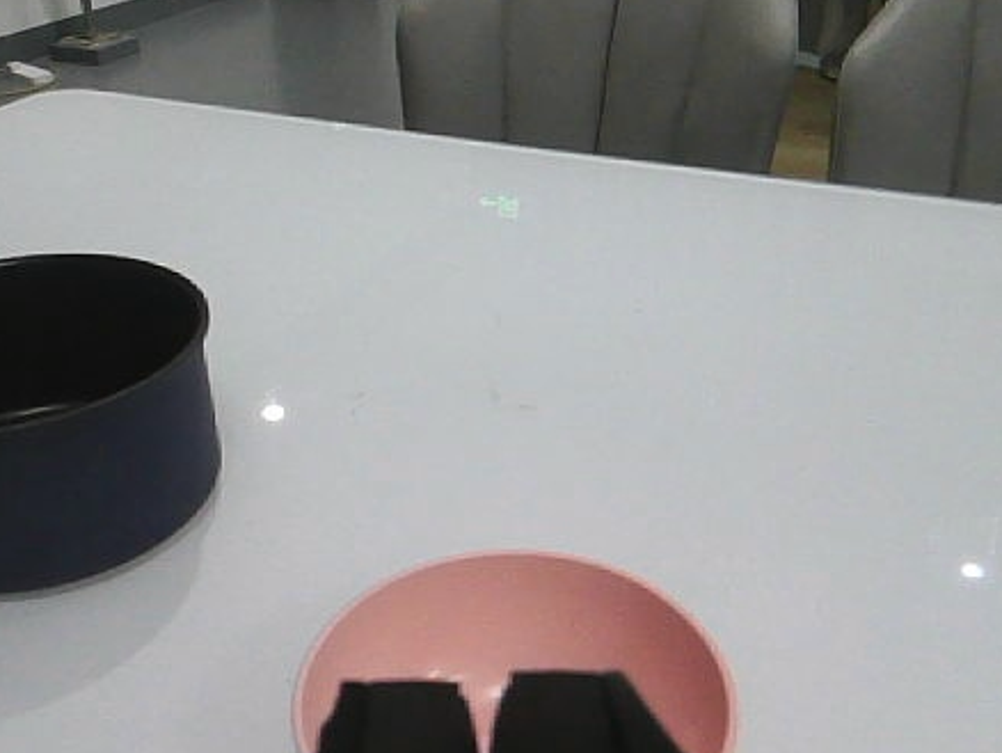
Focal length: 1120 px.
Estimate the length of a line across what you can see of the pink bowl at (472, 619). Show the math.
Actual span ≈ 13.0 cm
Edges: (312, 651), (725, 670)
Span in pixels = sqrt((725 - 312)^2 + (670 - 651)^2) = 413 px
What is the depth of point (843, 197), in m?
0.845
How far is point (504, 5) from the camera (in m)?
1.387
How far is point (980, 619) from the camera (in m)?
0.453
